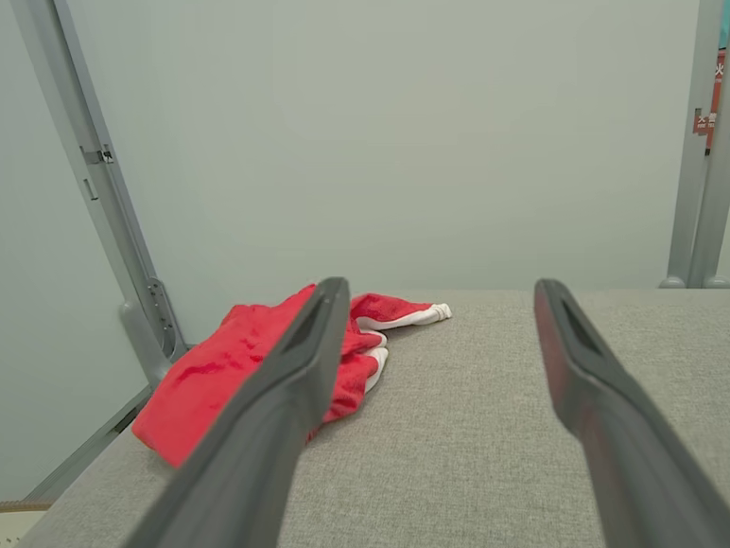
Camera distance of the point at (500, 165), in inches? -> 27.9 in
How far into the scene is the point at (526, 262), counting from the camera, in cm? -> 76.3 cm
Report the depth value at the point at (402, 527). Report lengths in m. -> 0.248 m
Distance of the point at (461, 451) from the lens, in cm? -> 28.2 cm
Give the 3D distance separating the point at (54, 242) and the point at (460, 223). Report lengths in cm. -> 63.1 cm
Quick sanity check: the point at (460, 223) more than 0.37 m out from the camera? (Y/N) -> Y
